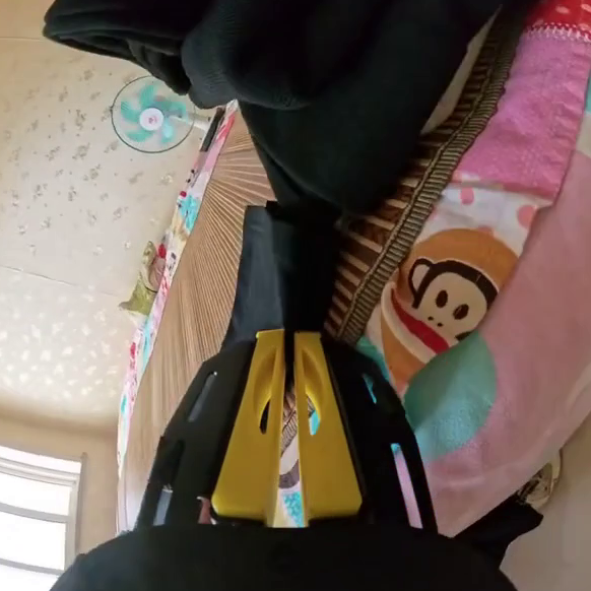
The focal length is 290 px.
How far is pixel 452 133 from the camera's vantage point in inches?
5.30

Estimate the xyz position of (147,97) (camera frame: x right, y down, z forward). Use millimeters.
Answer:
(-668, -952, 1079)

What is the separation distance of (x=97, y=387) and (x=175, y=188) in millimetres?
1675

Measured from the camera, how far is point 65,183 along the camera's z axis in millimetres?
1302

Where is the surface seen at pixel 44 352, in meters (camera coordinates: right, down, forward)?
(-1.903, 0.358, 1.629)

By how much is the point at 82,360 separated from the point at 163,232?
1.198 meters

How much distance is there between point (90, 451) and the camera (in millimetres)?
1873

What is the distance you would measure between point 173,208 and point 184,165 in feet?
0.887

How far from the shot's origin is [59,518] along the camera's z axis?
133.3cm

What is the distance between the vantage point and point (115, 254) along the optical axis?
159.7 cm

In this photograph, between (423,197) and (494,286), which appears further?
(423,197)

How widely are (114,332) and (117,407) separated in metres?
0.787

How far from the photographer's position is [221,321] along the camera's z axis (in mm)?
390

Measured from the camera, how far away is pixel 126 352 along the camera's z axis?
1.900 m

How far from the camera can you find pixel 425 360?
115 mm

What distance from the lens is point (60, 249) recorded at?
143.6cm

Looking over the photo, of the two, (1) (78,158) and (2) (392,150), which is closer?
(2) (392,150)

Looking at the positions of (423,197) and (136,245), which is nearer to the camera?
(423,197)

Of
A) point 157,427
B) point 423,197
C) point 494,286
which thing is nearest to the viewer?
point 494,286

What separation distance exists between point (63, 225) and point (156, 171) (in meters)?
0.669

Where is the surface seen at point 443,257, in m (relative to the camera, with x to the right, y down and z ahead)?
(0.068, -0.019, 0.123)

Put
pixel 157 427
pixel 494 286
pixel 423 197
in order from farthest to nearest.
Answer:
pixel 157 427, pixel 423 197, pixel 494 286
